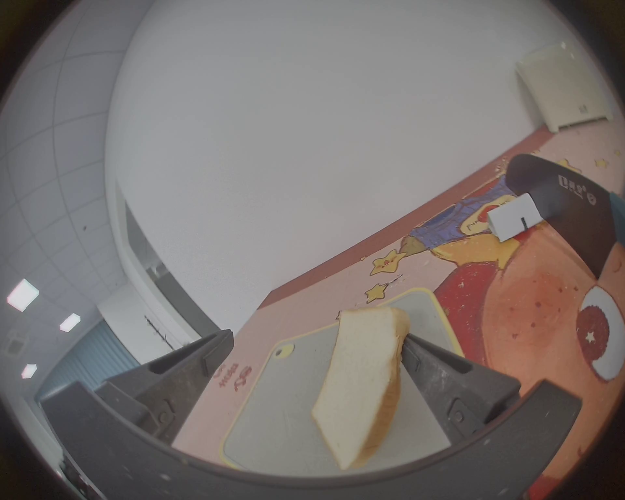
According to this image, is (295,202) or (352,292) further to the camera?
(295,202)

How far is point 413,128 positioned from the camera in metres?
0.269

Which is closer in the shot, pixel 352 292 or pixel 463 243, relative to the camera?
pixel 463 243

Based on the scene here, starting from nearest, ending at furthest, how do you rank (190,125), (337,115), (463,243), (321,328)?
1. (463,243)
2. (321,328)
3. (337,115)
4. (190,125)

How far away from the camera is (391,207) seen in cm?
36.2

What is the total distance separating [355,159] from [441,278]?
1.015ft

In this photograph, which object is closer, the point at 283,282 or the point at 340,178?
the point at 340,178

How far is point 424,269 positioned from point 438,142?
0.291 metres

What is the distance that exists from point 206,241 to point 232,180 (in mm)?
335

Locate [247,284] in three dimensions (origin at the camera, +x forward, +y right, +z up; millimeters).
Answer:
(708, -282, -157)

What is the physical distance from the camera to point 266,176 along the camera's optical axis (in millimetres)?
450

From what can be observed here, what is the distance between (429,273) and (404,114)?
0.329 m

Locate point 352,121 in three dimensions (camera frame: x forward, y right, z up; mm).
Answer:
(311, 90, 282)

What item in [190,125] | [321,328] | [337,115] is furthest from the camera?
[190,125]

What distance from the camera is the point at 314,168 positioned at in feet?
1.288

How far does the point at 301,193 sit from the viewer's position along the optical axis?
434 mm

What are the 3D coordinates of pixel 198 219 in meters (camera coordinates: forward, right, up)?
(0.626, -0.482, 0.127)

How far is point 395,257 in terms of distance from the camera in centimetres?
24.8

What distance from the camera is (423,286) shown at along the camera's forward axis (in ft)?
0.509

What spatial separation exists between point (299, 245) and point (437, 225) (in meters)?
0.370

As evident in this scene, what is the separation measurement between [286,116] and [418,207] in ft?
1.283

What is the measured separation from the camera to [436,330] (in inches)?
4.07

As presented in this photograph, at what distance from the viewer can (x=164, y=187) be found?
1.963 ft
